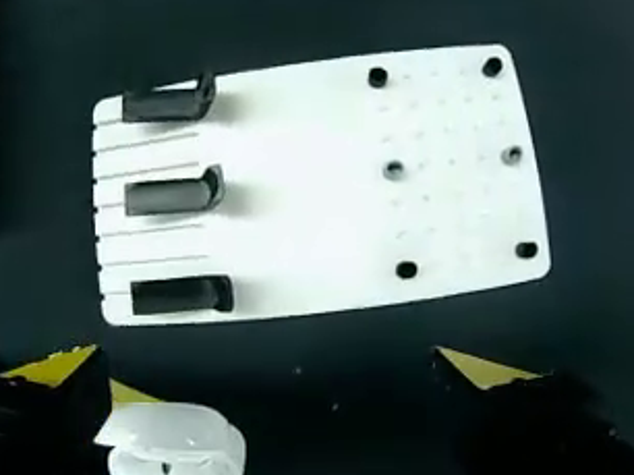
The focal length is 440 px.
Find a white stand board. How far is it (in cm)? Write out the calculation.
Position in the image: (396, 191)
Opposite edges: (299, 66), (330, 311)
Size in pixels = sqrt((330 - 299)**2 + (311 - 66)**2) = 247 px
Actual size ~ 15.7 cm
Distance = focal length * actual size / size in pixels = 440 * 15.7 / 247 = 28.0 cm
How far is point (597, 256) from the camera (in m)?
0.24
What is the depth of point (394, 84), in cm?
26.7
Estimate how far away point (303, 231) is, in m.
0.27
